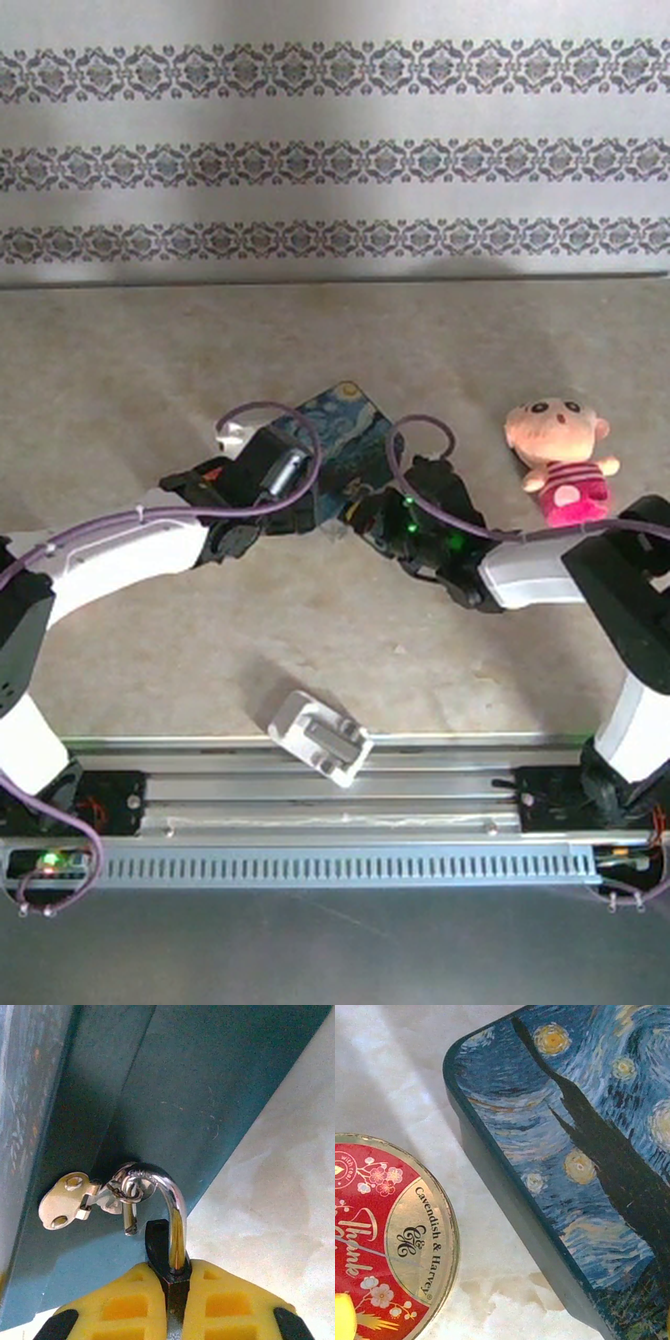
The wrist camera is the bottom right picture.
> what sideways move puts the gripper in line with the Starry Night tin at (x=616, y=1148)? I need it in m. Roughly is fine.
right by 0.04 m
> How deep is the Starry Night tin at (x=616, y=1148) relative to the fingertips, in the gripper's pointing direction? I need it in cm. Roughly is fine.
roughly 3 cm
